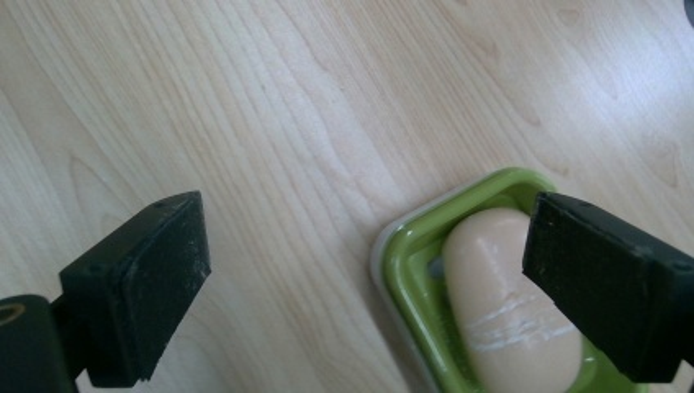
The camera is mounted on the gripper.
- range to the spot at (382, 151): 192 mm
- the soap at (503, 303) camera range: 158 mm
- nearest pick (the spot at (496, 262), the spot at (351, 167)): The spot at (496, 262)
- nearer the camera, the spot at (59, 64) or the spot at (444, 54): The spot at (59, 64)
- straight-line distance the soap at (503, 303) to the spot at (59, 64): 234 mm
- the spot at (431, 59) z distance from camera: 203 mm
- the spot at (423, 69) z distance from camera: 201 mm
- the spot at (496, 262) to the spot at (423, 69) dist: 112 mm
